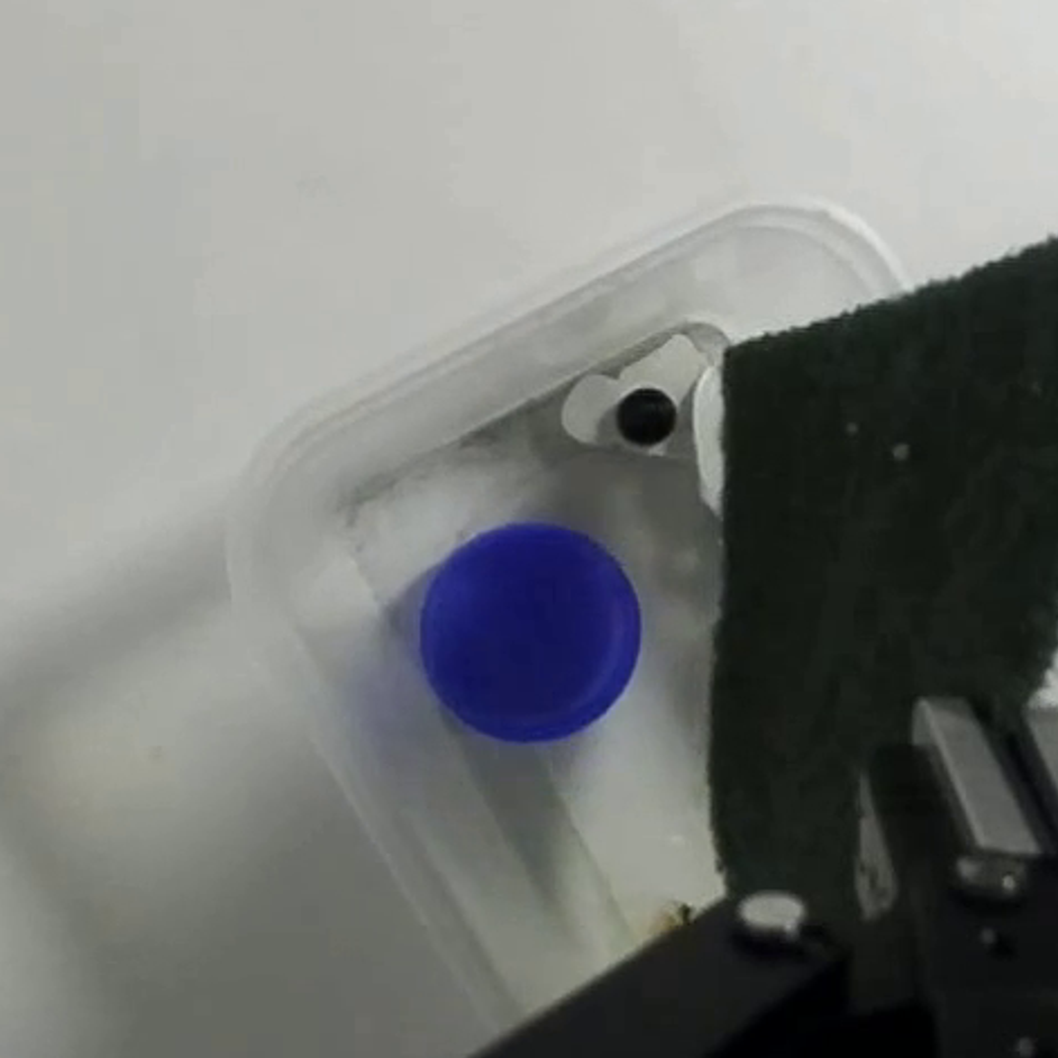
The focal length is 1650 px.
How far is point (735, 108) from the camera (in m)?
0.296
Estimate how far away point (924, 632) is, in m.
0.179
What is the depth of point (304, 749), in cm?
29.2
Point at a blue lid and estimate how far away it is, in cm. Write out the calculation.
Position in the image: (529, 634)
Edge pixels: (418, 633), (639, 633)
Size in the image = 639 - 418 = 221 px
Physical size ~ 3.8 cm
Depth = focal length * physical size / size in the image = 1650 * 3.8 / 221 = 28.4 cm
